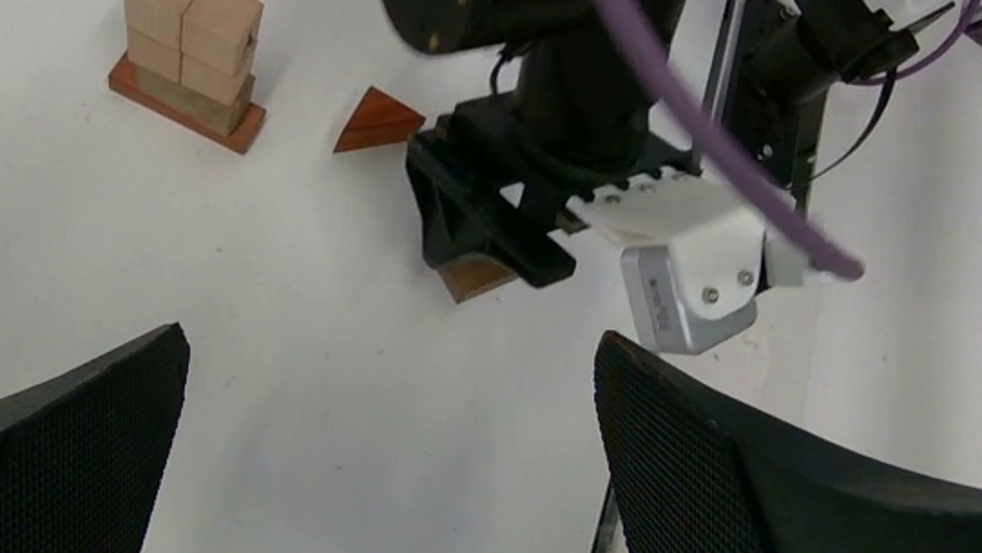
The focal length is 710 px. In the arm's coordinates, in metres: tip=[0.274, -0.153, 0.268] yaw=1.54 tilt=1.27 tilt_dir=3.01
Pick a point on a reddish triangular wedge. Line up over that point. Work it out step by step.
Reddish triangular wedge: pixel (379, 124)
Going straight down, the gripper lands at: (255, 460)
Gap right in the picture ≈ 0.054 m
Gap up in the picture ≈ 0.205 m
Picture right, in the arm's axes = (cos(yaw), sin(yaw)) = (cos(1.54), sin(1.54)) = (0.031, 1.000)
Picture up, in the arm's axes = (-sin(yaw), cos(yaw)) = (-1.000, 0.031)
Move = gap right × picture right + gap up × picture up = 0.054 × (0.031, 1.000) + 0.205 × (-1.000, 0.031) = (-0.203, 0.060) m
Goal = tip + move = (0.274, -0.153) + (-0.203, 0.060) = (0.071, -0.093) m
Length of the move = √((-0.203)² + 0.060²) = 0.212 m
Lined up to begin with (within 0.02 m)? 0.212 ≥ 0.02, so no
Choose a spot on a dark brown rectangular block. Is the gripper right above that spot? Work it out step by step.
Dark brown rectangular block: pixel (471, 278)
Going straight down, the gripper lands at: (255, 460)
Gap right in the picture ≈ 0.100 m
Gap up in the picture ≈ 0.095 m
Picture right, in the arm's axes = (cos(yaw), sin(yaw)) = (cos(1.54), sin(1.54)) = (0.031, 1.000)
Picture up, in the arm's axes = (-sin(yaw), cos(yaw)) = (-1.000, 0.031)
Move = gap right × picture right + gap up × picture up = 0.100 × (0.031, 1.000) + 0.095 × (-1.000, 0.031) = (-0.092, 0.103) m
Goal = tip + move = (0.274, -0.153) + (-0.092, 0.103) = (0.182, -0.050) m
Length of the move = √((-0.092)² + 0.103²) = 0.138 m
Lined up (within 0.02 m)? 0.138 ≥ 0.02, so no
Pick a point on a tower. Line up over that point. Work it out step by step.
Tower: pixel (191, 51)
Going straight down, the gripper lands at: (255, 460)
Gap right in the picture ≈ -0.060 m
Gap up in the picture ≈ 0.192 m
Picture right, in the arm's axes = (cos(yaw), sin(yaw)) = (cos(1.54), sin(1.54)) = (0.031, 1.000)
Picture up, in the arm's axes = (-sin(yaw), cos(yaw)) = (-1.000, 0.031)
Move = gap right × picture right + gap up × picture up = -0.060 × (0.031, 1.000) + 0.192 × (-1.000, 0.031) = (-0.194, -0.054) m
Goal = tip + move = (0.274, -0.153) + (-0.194, -0.054) = (0.080, -0.207) m
Length of the move = √((-0.194)² + (-0.054)²) = 0.201 m
Lined up to begin with (within 0.02 m)? 0.201 ≥ 0.02, so no
